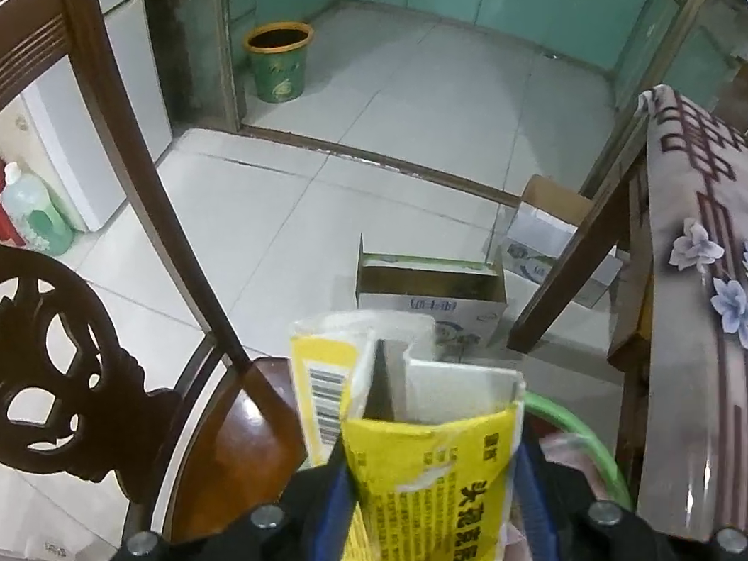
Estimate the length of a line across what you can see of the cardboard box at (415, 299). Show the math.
True span ≈ 32.6 cm
Edges: (356, 289), (502, 314)
Span in pixels = √((502 - 356)² + (314 - 289)²) = 148 px
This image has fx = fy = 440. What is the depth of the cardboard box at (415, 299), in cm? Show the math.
Depth = focal length × true span / span in pixels = 440 × 32.6 / 148 = 96.9 cm
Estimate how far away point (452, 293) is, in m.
0.96
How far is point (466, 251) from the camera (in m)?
1.24
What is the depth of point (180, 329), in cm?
97.0
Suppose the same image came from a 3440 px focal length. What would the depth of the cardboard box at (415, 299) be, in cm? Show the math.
Depth = focal length × true span / span in pixels = 3440 × 32.6 / 148 = 757.7 cm
